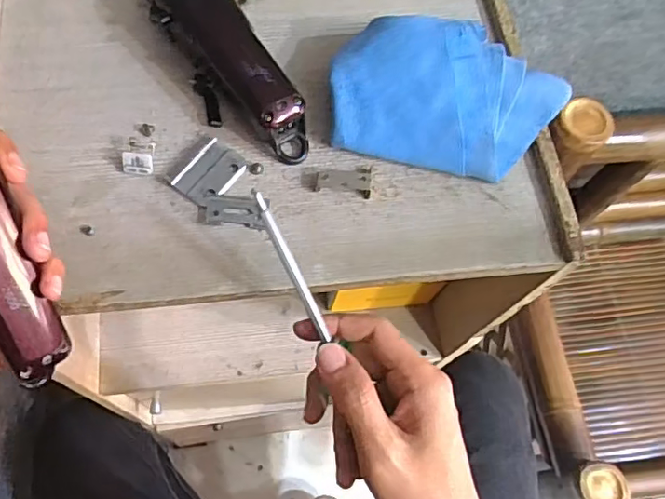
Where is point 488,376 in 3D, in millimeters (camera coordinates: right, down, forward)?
(197, 162, 722)

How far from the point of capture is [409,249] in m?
0.371

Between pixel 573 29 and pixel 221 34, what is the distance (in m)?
0.460

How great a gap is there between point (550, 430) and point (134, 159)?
697 millimetres

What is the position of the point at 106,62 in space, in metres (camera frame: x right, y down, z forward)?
(-0.166, -0.137, 0.405)

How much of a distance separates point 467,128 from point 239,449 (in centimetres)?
94.2

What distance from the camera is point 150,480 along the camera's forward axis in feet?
2.126

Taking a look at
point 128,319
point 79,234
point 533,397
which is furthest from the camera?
point 533,397

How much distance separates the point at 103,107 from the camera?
1.280ft

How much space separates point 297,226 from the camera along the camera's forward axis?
0.367 metres

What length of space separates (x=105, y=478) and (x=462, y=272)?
477mm

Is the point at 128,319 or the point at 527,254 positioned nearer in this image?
the point at 527,254

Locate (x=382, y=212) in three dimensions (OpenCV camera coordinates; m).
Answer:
(0.033, -0.024, 0.379)

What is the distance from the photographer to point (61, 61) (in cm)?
40.3

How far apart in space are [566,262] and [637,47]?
456 millimetres

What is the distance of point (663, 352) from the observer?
0.982 m

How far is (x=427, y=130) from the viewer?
376 mm

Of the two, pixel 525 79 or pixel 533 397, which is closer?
pixel 525 79

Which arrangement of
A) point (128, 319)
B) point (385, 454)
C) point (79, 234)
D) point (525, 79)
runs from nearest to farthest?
point (385, 454) < point (79, 234) < point (525, 79) < point (128, 319)

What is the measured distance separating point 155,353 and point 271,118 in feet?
1.117

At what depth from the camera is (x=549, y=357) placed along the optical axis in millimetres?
823

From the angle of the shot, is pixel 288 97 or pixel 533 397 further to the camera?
pixel 533 397

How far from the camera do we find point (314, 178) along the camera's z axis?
377 millimetres
